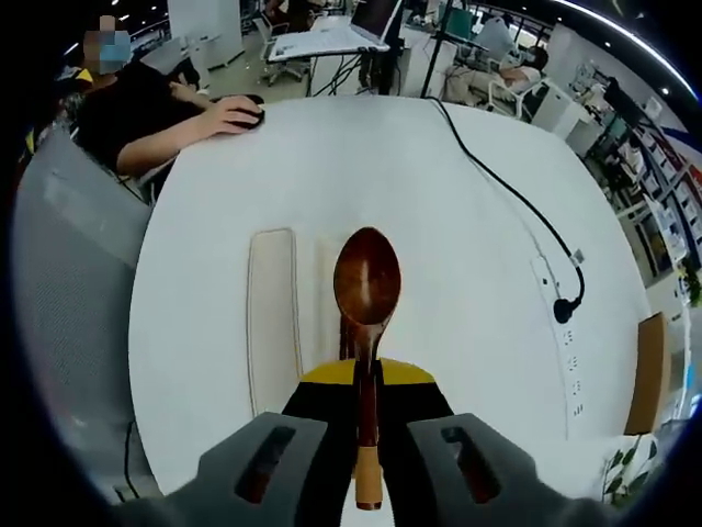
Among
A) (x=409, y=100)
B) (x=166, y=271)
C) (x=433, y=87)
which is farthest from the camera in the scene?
(x=433, y=87)

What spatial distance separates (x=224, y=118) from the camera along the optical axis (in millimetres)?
319

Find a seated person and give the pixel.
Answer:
(143, 111)

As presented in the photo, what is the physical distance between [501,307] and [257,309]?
276mm

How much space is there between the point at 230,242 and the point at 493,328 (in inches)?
12.77

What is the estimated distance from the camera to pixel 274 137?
34.6cm

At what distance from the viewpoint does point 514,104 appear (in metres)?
1.355

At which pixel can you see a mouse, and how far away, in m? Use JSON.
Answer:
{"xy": [253, 119], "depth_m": 0.337}

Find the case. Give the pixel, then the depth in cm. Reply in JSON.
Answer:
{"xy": [327, 288], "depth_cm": 23.3}

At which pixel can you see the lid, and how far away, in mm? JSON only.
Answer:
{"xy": [271, 318], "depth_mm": 212}

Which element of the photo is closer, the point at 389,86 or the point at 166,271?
the point at 166,271

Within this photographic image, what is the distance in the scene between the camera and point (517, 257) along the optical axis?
0.273 meters

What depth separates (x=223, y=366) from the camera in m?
0.183

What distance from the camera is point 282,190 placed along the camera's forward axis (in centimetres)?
28.9

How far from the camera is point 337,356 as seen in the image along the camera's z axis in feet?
0.660

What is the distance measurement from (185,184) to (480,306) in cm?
46.4

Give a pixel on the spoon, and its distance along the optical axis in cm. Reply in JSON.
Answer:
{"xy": [368, 280], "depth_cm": 13.7}

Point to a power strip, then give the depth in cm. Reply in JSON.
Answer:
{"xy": [551, 299], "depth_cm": 24.7}

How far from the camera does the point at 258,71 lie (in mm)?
2343

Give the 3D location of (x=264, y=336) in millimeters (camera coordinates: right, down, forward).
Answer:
(-96, 79, 203)

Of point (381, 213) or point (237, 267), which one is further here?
point (381, 213)

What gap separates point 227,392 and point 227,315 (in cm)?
8.2

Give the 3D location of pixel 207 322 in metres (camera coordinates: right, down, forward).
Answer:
(-0.166, 0.071, 0.201)
